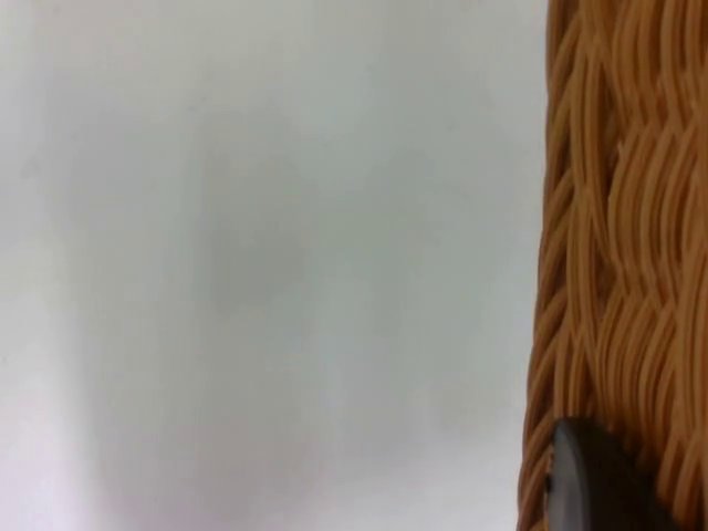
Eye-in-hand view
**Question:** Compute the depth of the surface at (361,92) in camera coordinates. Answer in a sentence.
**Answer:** In this image, the depth of the surface at (361,92) is roughly 9.4 inches.

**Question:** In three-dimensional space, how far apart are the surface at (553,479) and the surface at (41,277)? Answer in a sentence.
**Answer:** The surface at (553,479) and the surface at (41,277) are 6.0 inches apart.

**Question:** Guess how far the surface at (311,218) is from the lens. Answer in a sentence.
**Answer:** The depth at the surface at (311,218) is 9.2 inches.

